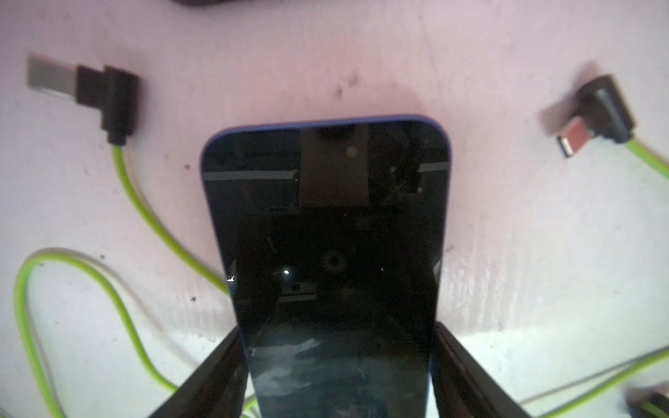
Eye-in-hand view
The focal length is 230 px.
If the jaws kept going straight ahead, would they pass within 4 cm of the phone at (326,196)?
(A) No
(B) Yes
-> A
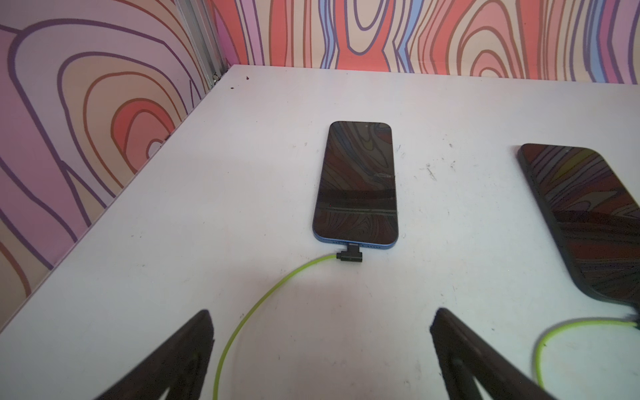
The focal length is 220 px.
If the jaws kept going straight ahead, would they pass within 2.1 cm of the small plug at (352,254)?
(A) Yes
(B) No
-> B
